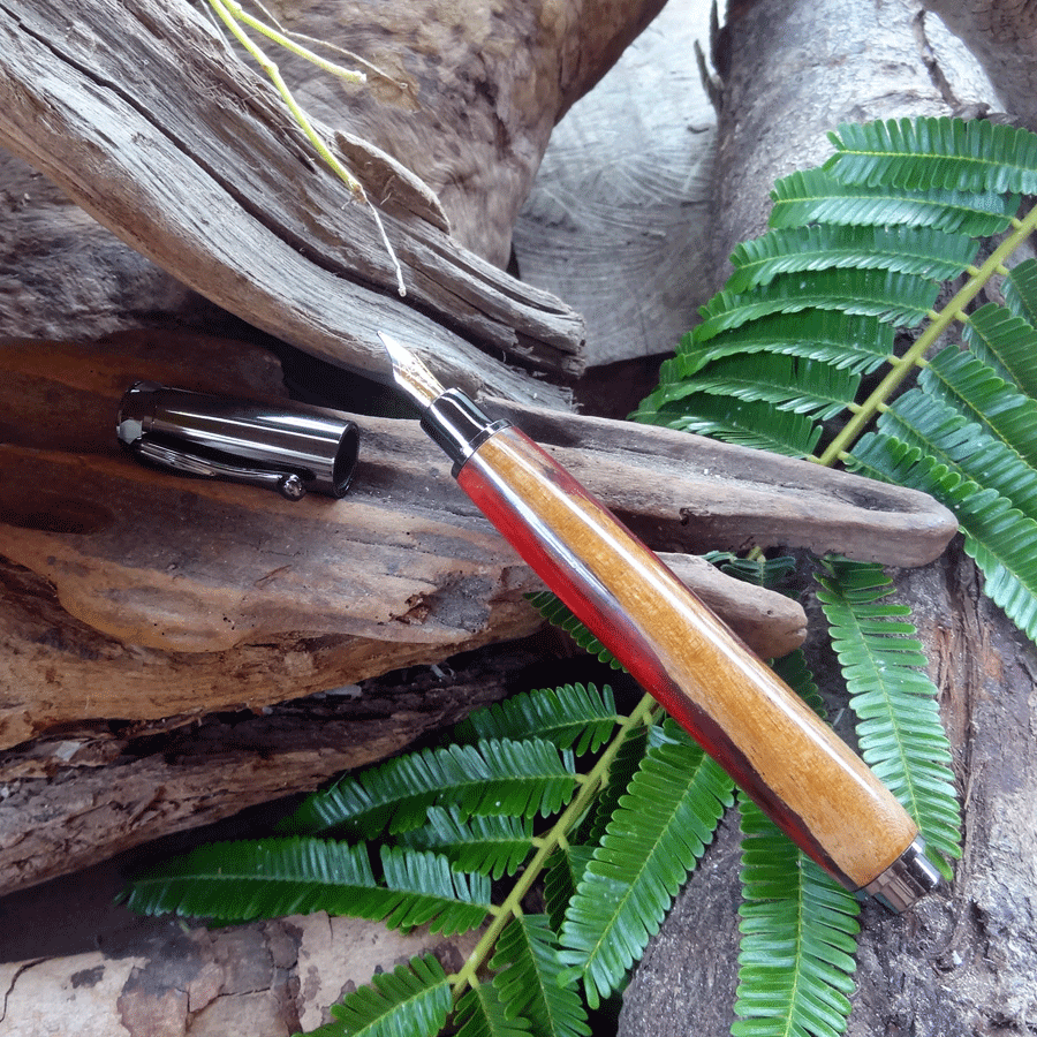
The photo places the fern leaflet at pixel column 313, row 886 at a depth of 237 mm.
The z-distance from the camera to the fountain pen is 190 mm.
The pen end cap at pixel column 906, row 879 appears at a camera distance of 183 mm.
